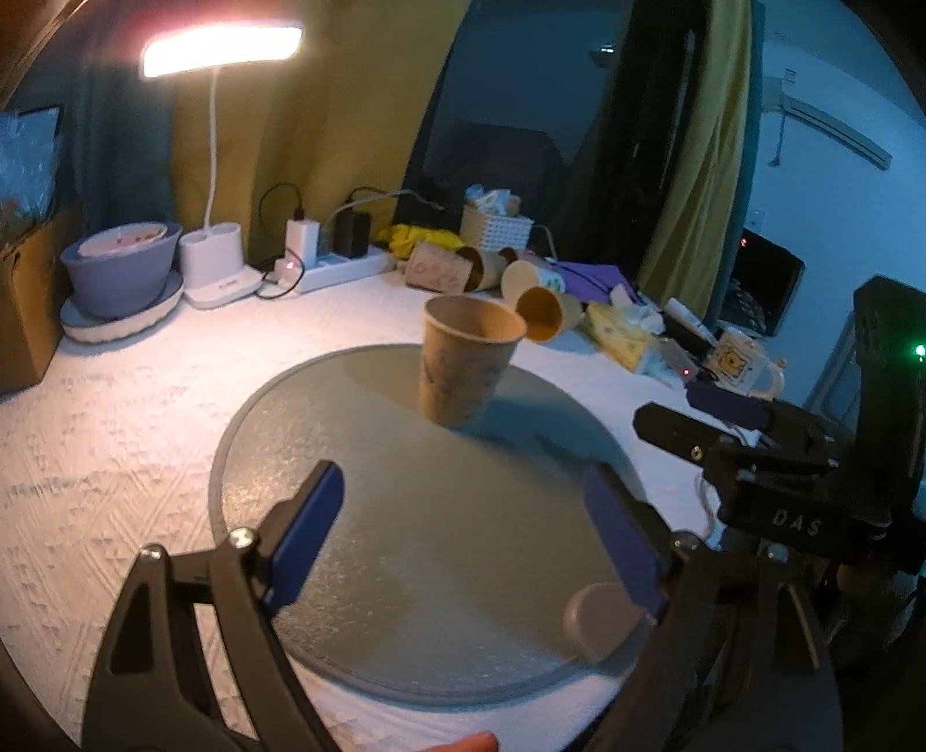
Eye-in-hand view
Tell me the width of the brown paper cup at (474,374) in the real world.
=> Somewhere near 6.0 centimetres.
